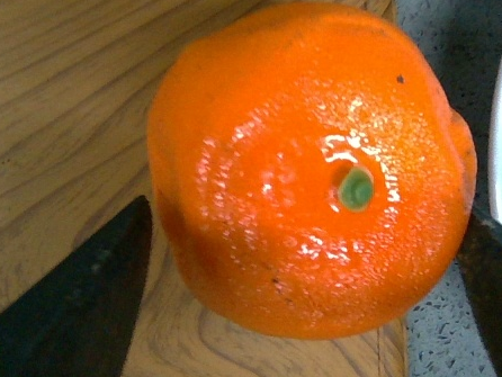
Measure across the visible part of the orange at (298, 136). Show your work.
Actual size: about 6.8 cm
Edge pixels: (251, 15), (374, 329)
Size in the image = sqrt((374 - 251)^2 + (329 - 15)^2) = 337 px
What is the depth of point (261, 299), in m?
0.083
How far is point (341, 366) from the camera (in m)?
0.142
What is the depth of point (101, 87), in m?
0.127
